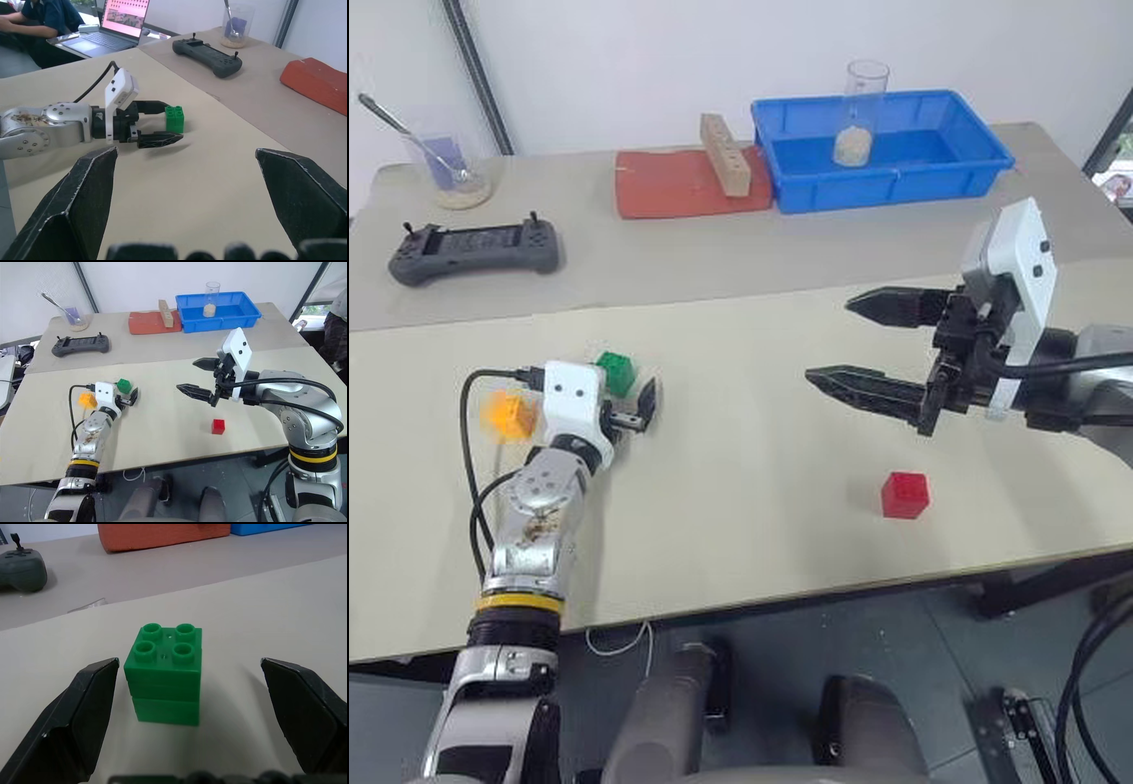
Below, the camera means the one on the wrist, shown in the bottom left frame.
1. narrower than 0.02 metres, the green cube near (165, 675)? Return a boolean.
false
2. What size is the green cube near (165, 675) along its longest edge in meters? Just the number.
0.046
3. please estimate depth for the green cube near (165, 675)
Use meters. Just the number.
0.083
